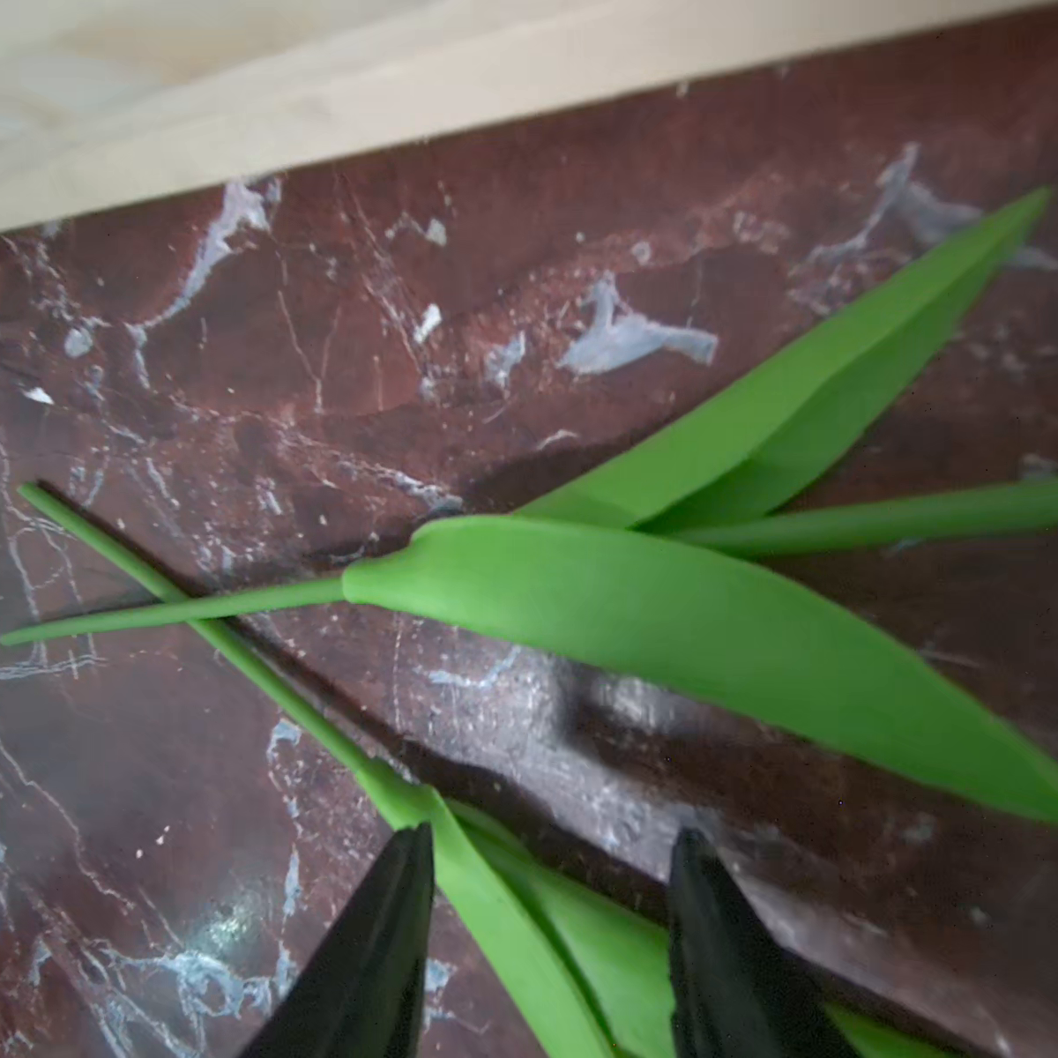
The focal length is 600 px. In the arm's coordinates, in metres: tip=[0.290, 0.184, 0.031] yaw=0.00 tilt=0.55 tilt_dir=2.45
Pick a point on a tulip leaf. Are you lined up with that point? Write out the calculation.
Tulip leaf: pixel (535, 944)
Where the gripper would land: (591, 792)
Gap right in the image: about -0.006 m
Gap up in the image: about -0.023 m
Image right, in the arm's axes = (cos(yaw), sin(yaw)) = (cos(0.00), sin(0.00)) = (1.000, 0.000)
Image up, in the arm's axes = (-sin(yaw), cos(yaw)) = (0.000, 1.000)
Move = gap right * image right + gap up * image up = -0.006 * (1.000, 0.000) + (-0.023) * (0.000, 1.000) = (-0.006, -0.023) m
Goal = tip + move = (0.290, 0.184) + (-0.006, -0.023) = (0.284, 0.161) m
Distance to move = sqrt((-0.006)^2 + (-0.023)^2) = 0.024 m
Lined up (within 0.02 m)? 0.024 >= 0.02, so no
